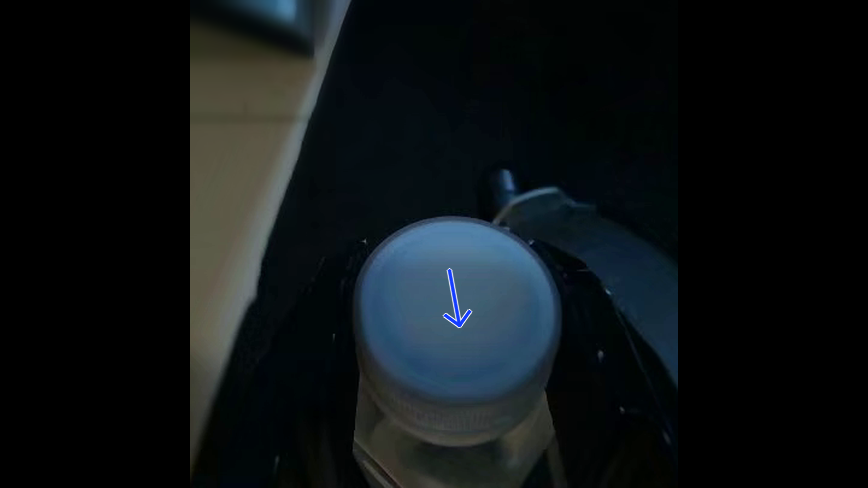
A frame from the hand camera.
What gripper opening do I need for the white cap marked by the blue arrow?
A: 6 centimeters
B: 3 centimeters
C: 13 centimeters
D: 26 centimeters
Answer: B
